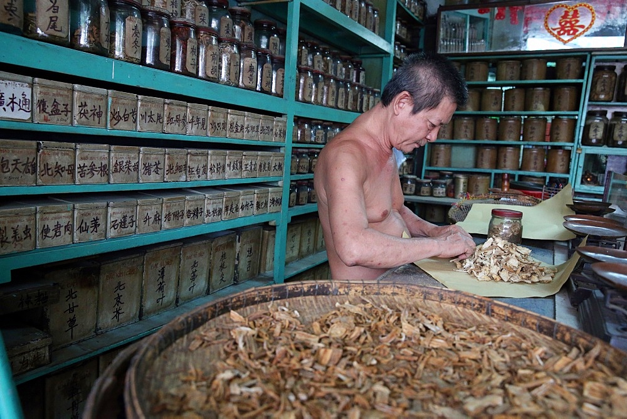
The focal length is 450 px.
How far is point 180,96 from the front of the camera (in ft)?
8.00

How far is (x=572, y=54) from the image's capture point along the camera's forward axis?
4.67 metres

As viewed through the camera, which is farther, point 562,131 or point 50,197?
point 562,131

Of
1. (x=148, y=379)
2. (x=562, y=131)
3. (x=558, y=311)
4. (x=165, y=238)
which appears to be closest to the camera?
(x=148, y=379)

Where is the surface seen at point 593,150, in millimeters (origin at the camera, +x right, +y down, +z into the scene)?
(2848, -603, 4621)

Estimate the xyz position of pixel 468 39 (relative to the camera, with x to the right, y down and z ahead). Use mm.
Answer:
(1732, -1901, 5090)

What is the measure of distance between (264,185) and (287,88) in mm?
638

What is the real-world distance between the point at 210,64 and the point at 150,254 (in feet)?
3.08

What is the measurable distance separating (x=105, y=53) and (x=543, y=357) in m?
1.68

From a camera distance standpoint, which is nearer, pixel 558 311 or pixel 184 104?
pixel 558 311

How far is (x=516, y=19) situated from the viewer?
485 cm

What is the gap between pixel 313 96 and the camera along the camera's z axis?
124 inches

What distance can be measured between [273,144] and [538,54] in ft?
11.7

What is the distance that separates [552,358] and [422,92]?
104cm

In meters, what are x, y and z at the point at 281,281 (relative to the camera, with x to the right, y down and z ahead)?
(-0.21, 0.48, 3.05)

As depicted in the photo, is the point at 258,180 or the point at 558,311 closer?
the point at 558,311

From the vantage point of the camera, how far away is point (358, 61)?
3.68m

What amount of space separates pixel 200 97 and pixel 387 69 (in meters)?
2.75

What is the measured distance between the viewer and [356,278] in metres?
1.74

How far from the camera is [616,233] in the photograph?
1.54 metres

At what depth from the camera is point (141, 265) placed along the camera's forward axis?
209 cm

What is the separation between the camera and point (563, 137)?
15.7 feet

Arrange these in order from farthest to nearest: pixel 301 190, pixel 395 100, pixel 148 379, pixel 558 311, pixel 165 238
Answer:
pixel 301 190, pixel 165 238, pixel 395 100, pixel 558 311, pixel 148 379
